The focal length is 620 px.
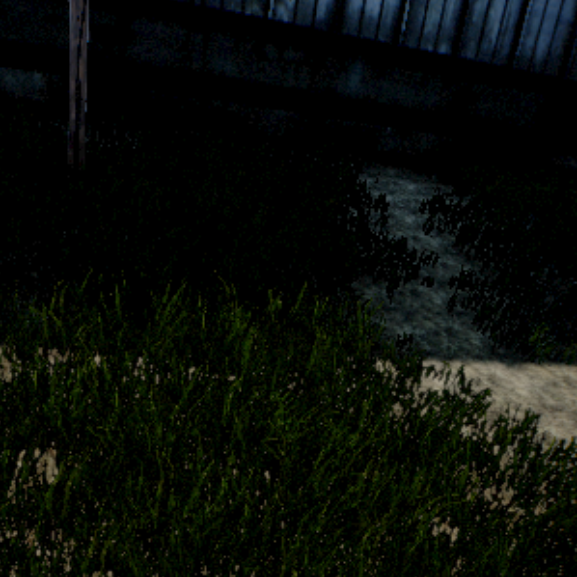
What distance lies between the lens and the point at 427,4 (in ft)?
47.6

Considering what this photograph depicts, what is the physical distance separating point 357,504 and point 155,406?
5.28 ft

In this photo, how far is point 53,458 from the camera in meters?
4.22

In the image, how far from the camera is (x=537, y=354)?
7253 mm

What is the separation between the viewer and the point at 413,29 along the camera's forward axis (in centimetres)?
1454

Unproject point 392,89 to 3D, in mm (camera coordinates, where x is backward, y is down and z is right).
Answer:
(-14871, -4147, 2223)

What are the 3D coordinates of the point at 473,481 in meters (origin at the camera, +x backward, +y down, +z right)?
(-5.06, 1.65, 1.54)

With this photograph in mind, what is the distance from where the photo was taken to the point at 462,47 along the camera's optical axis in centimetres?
1486

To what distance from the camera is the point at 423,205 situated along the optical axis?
1162 centimetres

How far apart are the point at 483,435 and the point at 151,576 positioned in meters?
3.37

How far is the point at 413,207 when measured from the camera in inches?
475

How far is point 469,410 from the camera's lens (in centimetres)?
598

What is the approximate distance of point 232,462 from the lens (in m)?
4.04

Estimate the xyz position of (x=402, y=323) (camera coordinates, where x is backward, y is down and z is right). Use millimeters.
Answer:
(-7517, 496, 1334)

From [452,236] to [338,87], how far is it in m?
5.16

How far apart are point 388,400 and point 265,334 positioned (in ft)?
4.62
